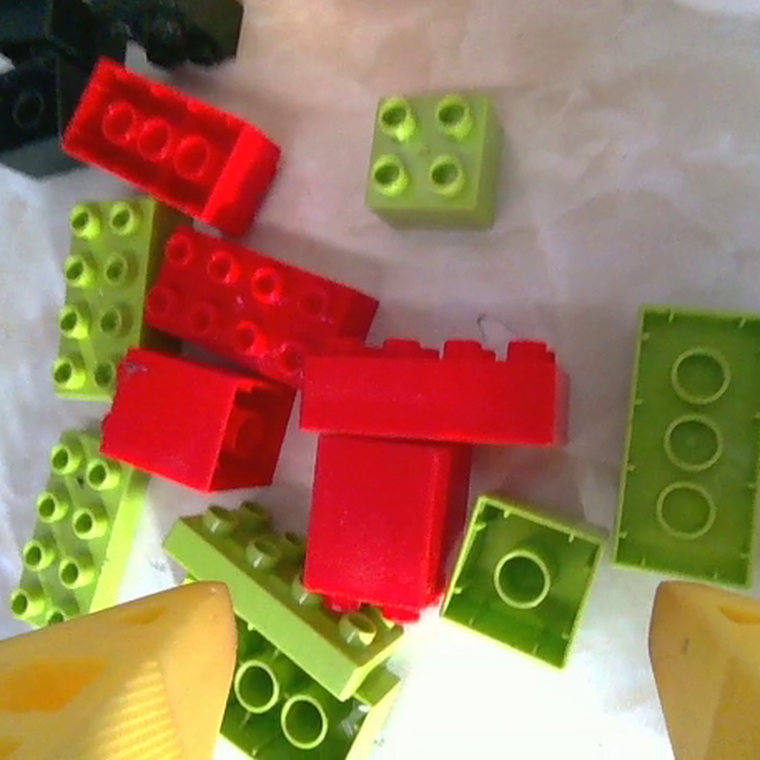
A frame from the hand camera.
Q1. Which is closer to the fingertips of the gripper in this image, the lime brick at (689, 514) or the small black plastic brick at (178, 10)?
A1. lime brick

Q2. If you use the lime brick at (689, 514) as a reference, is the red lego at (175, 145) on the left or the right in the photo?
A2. left

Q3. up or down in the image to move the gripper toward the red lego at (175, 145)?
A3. up

